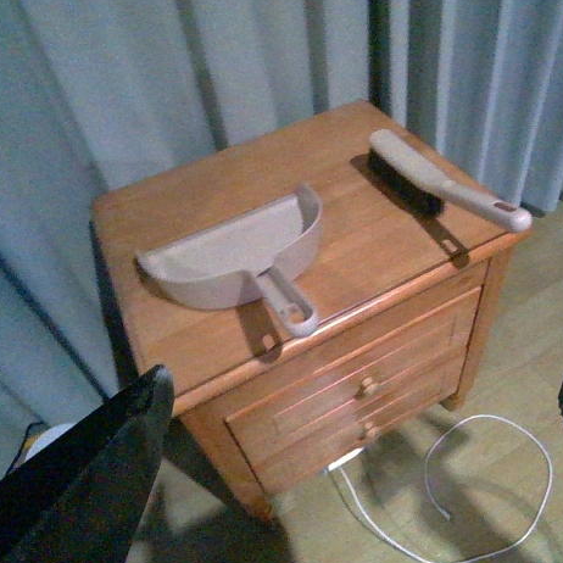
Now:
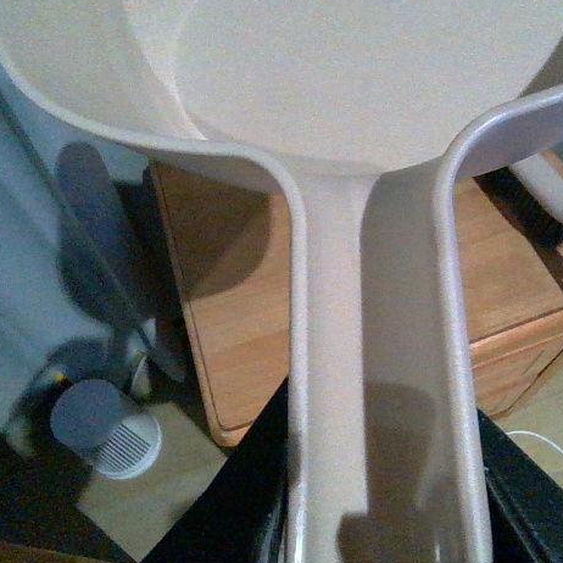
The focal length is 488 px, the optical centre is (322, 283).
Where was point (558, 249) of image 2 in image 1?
[437, 218]
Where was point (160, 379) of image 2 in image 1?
hidden
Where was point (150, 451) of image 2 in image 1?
hidden
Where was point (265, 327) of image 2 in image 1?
[192, 319]
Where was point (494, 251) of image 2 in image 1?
[383, 229]
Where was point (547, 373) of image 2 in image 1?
[475, 343]
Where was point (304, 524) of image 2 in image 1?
moved
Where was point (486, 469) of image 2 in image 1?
on the gripper
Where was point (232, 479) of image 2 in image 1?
on the gripper
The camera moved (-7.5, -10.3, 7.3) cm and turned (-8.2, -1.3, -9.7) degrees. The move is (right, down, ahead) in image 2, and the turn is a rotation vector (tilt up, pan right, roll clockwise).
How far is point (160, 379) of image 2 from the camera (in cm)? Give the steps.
Match in image 1: hidden, so can't triangulate
Depth ≈ 96.1 cm
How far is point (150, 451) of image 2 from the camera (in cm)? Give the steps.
Match in image 1: hidden, so can't triangulate
Depth ≈ 85.1 cm
